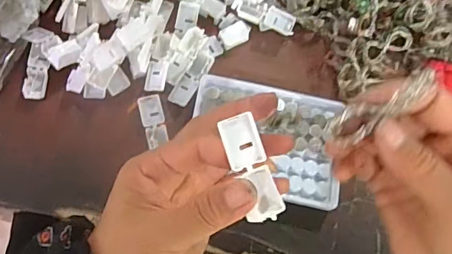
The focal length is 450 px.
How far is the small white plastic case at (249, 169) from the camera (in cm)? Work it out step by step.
Endpoints: (236, 115), (271, 220)
Real span: about 5.8 cm
Apparent span = sqrt((271 - 236)^2 + (220 - 115)^2) = 111 px
Depth = focal length * real span / apparent span = 450 * 5.8 / 111 = 23.5 cm
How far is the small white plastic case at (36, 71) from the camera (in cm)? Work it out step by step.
Endpoints: (40, 43), (31, 99)
Real span: about 5.1 cm
Apparent span = sqrt((40 - 31)^2 + (99 - 43)^2) = 57 px
Depth = focal length * real span / apparent span = 450 * 5.1 / 57 = 40.3 cm
